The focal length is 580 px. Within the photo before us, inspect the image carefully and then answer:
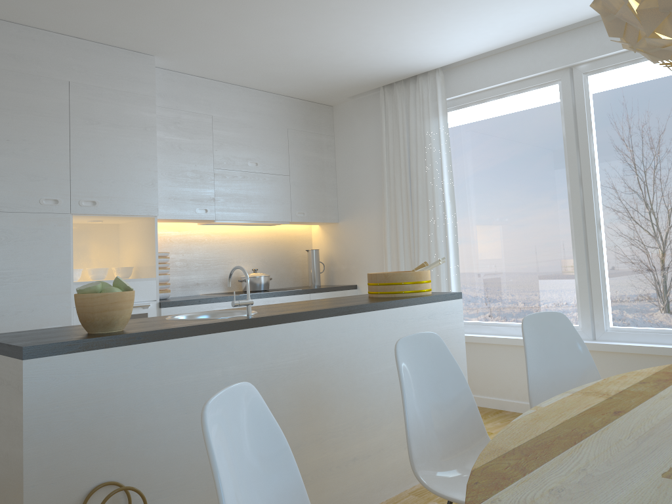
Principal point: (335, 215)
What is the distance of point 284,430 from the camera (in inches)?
95.2

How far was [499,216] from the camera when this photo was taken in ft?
14.8

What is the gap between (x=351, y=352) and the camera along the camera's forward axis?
274 centimetres

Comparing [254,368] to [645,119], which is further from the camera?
[645,119]

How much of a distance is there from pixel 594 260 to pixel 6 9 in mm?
4008

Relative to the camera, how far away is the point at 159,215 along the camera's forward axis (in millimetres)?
4290

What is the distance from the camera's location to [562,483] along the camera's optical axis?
1.07 metres

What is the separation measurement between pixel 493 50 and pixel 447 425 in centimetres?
332

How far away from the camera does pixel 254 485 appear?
4.05 ft

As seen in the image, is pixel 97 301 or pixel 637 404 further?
pixel 97 301

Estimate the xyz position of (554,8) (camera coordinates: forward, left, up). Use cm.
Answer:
(369, -139, 132)

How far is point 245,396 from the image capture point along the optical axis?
1.30m

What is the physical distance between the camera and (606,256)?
3.95 m

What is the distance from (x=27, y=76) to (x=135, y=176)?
0.89 m

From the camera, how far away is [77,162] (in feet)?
12.2

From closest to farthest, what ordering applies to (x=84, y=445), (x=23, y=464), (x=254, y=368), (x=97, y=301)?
(x=23, y=464) < (x=84, y=445) < (x=97, y=301) < (x=254, y=368)

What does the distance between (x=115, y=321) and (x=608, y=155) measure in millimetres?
3347

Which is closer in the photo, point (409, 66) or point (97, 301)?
point (97, 301)

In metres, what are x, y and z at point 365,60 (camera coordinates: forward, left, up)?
(4.47, -0.22, 1.19)

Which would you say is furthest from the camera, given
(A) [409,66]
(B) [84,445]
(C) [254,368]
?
(A) [409,66]

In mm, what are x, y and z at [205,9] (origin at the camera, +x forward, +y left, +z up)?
(3467, 781, 1229)

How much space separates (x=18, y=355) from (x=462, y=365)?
7.83ft

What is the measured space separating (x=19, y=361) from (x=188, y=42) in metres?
2.72
